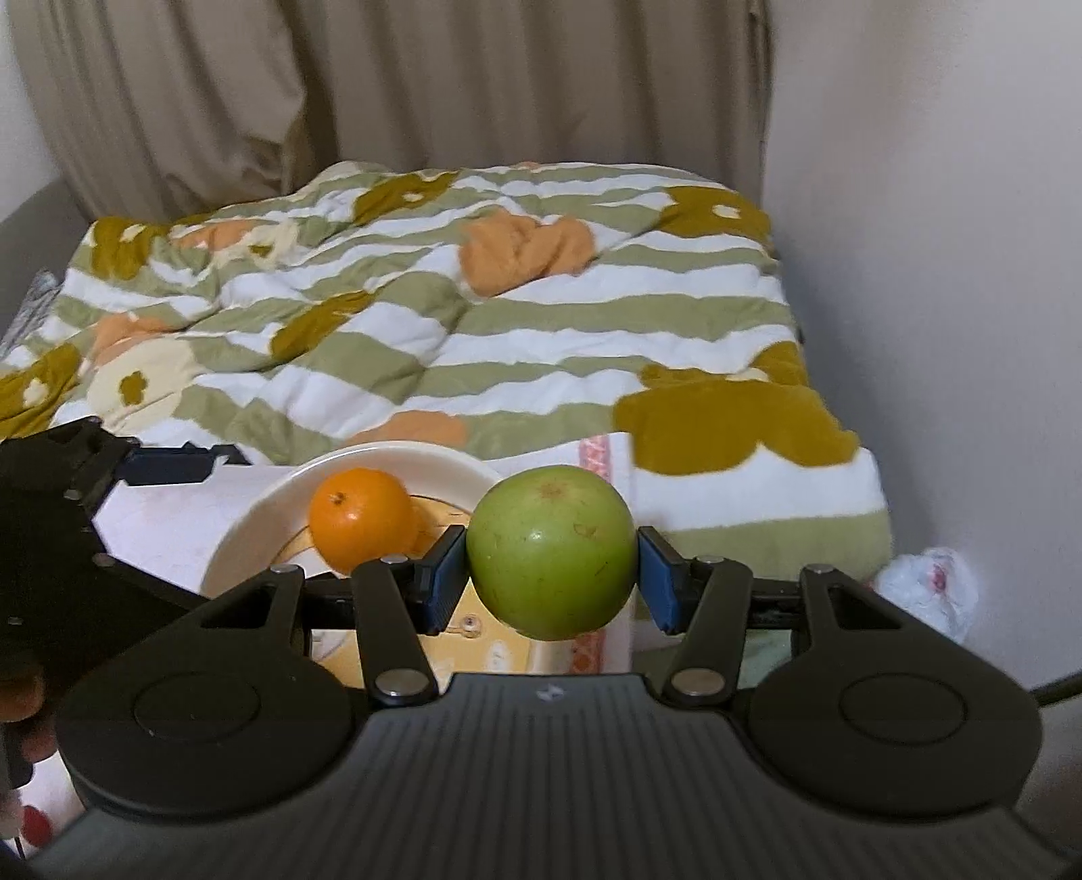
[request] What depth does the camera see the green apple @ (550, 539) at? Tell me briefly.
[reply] Measured from the camera, the green apple @ (550, 539) is 11.8 cm away.
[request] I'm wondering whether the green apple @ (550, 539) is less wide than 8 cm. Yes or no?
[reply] Yes.
